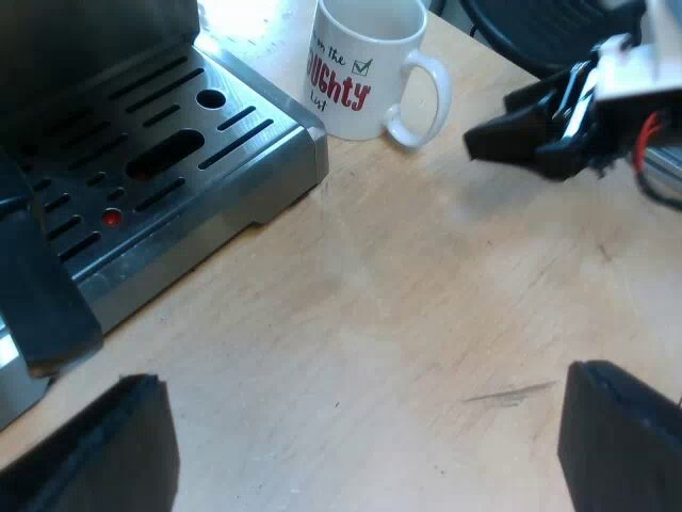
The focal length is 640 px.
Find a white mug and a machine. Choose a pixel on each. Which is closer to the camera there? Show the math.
White mug: pixel (362, 69), depth ≈ 45.6 cm
Machine: pixel (37, 299), depth ≈ 17.0 cm
Depths: 17.0 < 45.6
Answer: machine
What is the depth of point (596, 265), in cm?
49.4
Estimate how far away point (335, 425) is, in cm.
37.6
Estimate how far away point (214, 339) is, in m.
0.390
